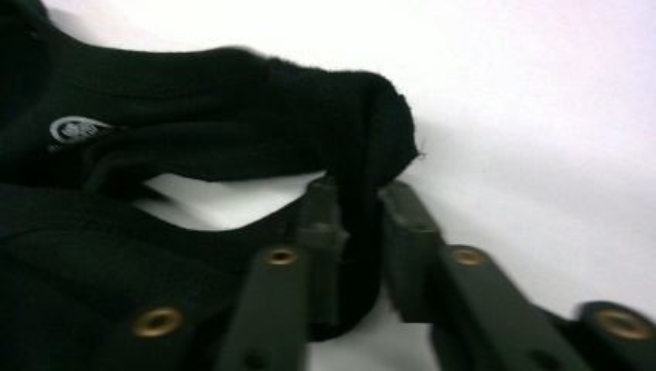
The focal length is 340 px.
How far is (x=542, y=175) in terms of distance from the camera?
5.45 inches

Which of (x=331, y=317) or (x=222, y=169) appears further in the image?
(x=222, y=169)

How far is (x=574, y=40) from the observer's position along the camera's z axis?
0.16 m

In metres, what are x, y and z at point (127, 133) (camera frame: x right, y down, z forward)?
(-0.088, -0.023, 0.147)

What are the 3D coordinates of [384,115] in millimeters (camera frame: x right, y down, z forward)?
(20, -24, 116)

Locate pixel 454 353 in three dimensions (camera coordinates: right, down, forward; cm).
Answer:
(2.5, 3.4, 6.7)

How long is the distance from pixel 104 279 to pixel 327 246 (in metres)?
0.08

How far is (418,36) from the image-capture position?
0.566ft

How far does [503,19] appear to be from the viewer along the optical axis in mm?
170

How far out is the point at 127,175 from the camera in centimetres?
15.1

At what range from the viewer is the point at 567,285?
0.12 m

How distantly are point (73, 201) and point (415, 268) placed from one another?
0.422ft

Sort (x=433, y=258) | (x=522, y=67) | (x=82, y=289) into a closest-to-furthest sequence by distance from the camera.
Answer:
(x=433, y=258) < (x=82, y=289) < (x=522, y=67)

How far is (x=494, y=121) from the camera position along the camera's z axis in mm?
150

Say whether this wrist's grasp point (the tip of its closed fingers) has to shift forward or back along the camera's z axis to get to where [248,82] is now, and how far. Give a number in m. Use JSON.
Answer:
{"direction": "forward", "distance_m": 0.029}

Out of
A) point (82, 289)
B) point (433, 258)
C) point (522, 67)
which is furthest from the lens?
point (522, 67)

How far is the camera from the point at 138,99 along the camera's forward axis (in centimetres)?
14.8

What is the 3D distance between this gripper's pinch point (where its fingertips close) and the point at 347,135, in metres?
0.02

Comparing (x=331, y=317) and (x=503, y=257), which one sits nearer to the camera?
(x=331, y=317)

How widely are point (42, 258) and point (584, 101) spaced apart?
224mm

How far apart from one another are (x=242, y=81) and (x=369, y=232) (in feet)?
0.28

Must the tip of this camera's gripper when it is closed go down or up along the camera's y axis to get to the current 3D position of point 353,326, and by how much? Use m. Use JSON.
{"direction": "down", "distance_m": 0.040}

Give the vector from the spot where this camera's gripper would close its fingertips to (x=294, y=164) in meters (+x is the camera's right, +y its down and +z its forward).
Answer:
(-0.023, -0.015, 0.029)

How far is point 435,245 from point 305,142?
73mm

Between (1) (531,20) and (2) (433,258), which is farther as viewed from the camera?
(1) (531,20)

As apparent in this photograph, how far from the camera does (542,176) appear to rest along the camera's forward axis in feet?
0.45

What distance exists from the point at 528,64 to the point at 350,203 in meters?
0.12
